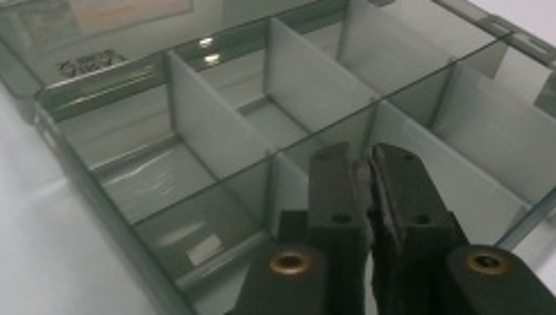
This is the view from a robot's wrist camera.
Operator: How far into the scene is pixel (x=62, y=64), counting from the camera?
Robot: roughly 22.6 centimeters
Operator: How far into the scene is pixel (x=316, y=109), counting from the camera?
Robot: roughly 20.8 centimeters
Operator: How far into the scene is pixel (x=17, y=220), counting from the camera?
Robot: roughly 17.7 centimeters
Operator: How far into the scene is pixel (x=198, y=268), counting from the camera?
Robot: roughly 16.5 centimeters
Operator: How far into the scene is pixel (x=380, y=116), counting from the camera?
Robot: roughly 17.7 centimeters
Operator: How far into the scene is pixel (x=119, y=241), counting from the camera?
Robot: roughly 13.1 centimeters
